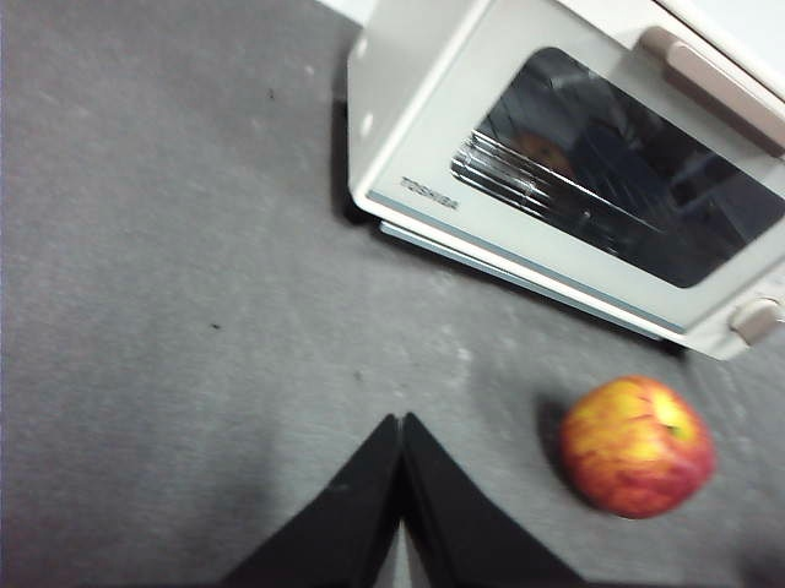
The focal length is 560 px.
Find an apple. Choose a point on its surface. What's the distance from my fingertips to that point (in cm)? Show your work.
Where the fingertips would meet: at (406, 428), depth ≈ 12.3 cm
Apple: at (637, 447), depth ≈ 28.3 cm
Forward = object depth - fingertip depth = 28.3 - 12.3 = 16.0 cm
Right of the fingertips ≈ 11.8 cm
Down from the fingertips ≈ 4.8 cm
Distance = √(forward² + right² + down²) = √(16.0² + 11.8² + 4.8²) = 20.5 cm
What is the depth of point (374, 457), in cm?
10.8
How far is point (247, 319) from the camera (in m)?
0.275
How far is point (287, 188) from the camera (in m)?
0.367
